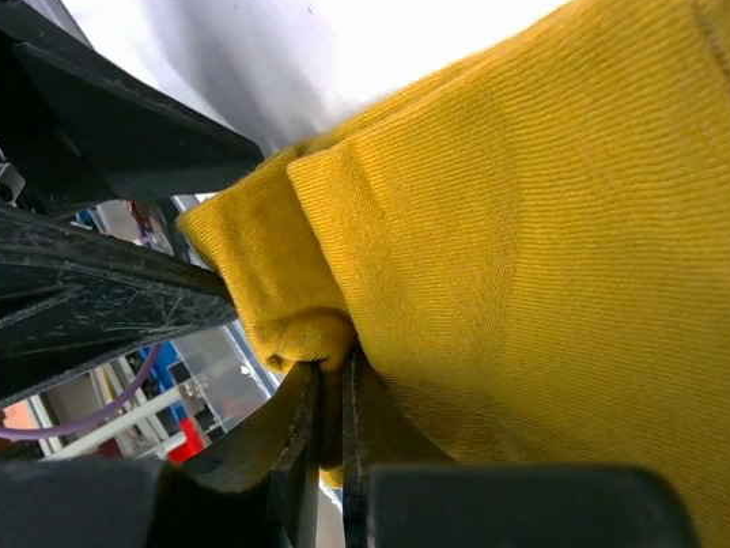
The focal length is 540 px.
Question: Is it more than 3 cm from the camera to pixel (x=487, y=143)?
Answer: Yes

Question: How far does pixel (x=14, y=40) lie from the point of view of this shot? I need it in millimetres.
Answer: 130 mm

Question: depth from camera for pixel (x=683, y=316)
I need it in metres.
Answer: 0.066 m

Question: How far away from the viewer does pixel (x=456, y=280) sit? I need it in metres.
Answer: 0.099 m

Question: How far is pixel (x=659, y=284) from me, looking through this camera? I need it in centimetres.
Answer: 6.7 cm

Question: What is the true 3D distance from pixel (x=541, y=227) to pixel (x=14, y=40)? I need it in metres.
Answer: 0.133 m

